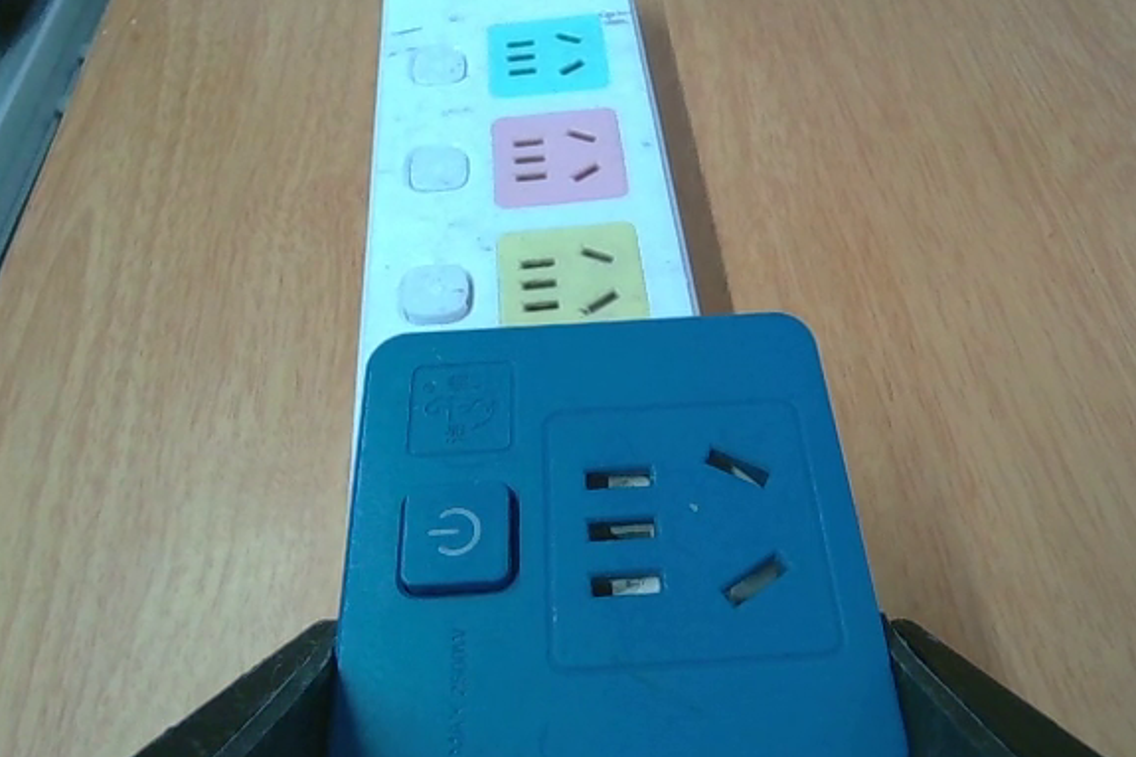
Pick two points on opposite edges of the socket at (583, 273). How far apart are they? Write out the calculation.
Physical size ≈ 3.3 cm
Edges: (498, 278), (640, 270)
Apparent size = √((640 − 498)² + (278 − 270)²) = 142 px
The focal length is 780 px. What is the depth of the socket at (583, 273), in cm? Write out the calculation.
Depth = focal length × physical size / apparent size = 780 × 3.3 / 142 = 18.1 cm
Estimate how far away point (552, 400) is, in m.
0.10
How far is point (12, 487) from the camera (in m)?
0.19
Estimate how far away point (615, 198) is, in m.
0.19
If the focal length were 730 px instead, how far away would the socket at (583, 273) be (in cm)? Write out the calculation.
Depth = focal length × physical size / apparent size = 730 × 3.3 / 142 = 17.0 cm
